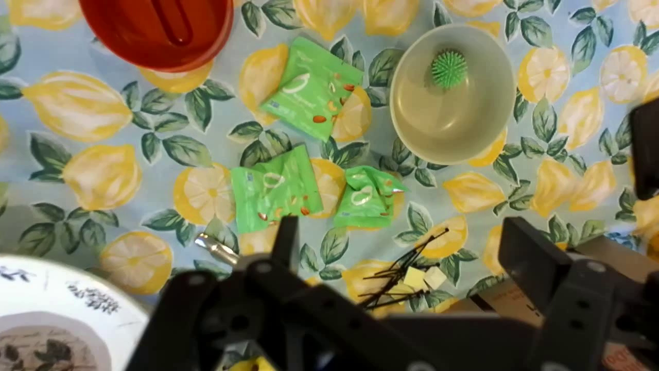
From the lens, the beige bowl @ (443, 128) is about 465mm away.
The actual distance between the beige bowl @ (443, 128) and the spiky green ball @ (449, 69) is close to 75mm.
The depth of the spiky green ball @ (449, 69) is 420mm.
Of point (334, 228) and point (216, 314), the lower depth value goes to point (216, 314).
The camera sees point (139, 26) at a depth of 366mm.
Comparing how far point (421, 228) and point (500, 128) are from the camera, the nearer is point (500, 128).
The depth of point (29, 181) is 390mm.
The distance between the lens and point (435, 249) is 513mm.
